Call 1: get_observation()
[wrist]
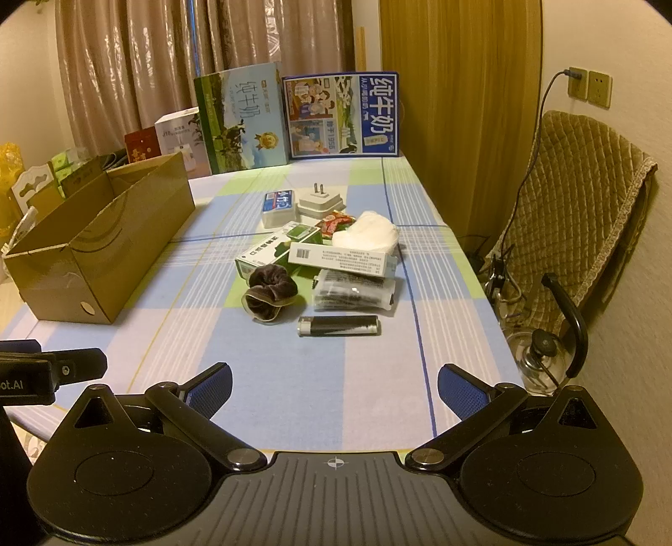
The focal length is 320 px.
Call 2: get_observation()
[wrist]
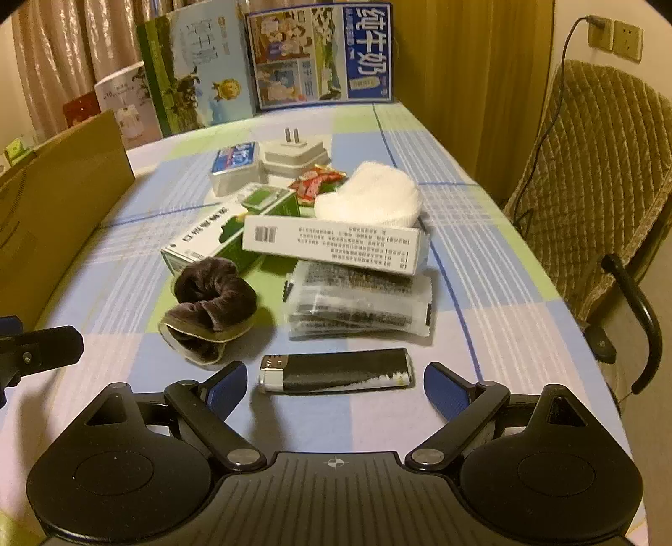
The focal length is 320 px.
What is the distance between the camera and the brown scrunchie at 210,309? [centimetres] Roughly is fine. 17
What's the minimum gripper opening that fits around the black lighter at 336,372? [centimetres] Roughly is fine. 2
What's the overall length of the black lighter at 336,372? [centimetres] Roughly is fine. 8
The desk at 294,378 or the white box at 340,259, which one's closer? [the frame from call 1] desk
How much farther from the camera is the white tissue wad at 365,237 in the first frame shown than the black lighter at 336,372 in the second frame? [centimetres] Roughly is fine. 24
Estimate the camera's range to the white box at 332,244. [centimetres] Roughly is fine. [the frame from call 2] 19
